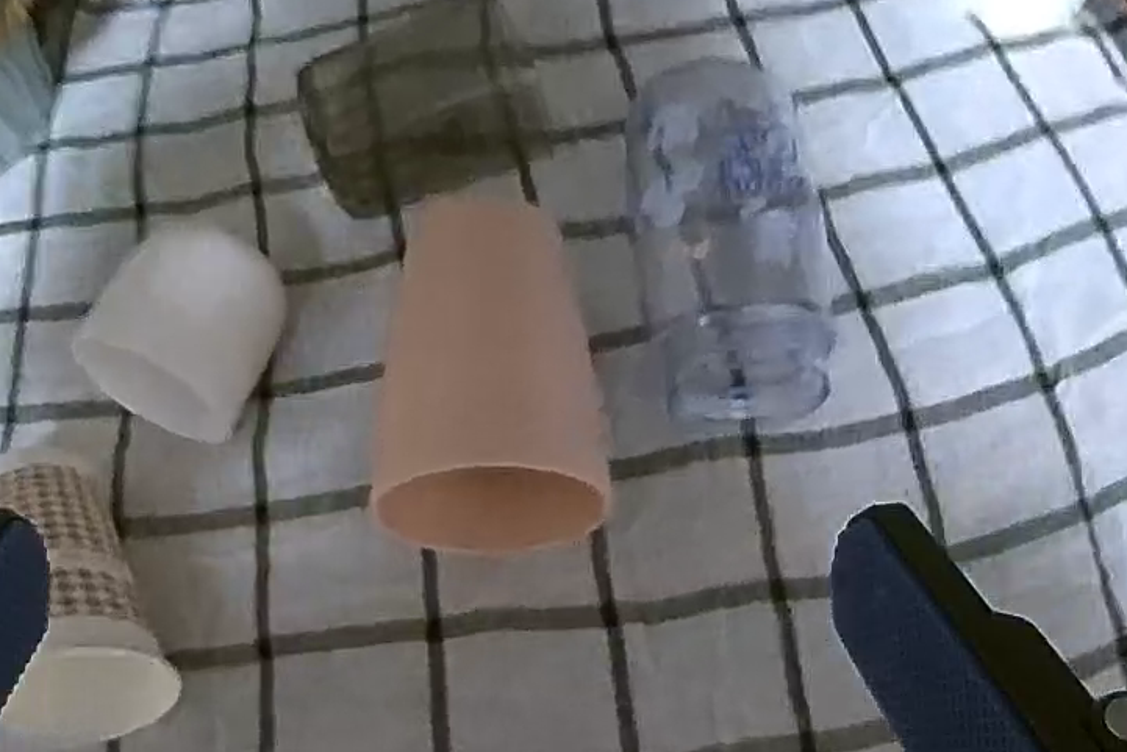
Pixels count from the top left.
**Question:** From the camera's view, compared with the pink cup at (x=493, y=377), is the white cup at (x=188, y=330) right or left?
**Answer:** Left

**Question:** For reaching the houndstooth paper cup at (x=83, y=612), does the white cup at (x=188, y=330) go up or down in the picture?
**Answer:** Down

**Question:** Which way must the pink cup at (x=493, y=377) move to reach the houndstooth paper cup at (x=83, y=612), left or right?
**Answer:** Left

**Question:** From this view, does the white cup at (x=188, y=330) appear narrower than 0.028 metres? (Y/N)
**Answer:** N

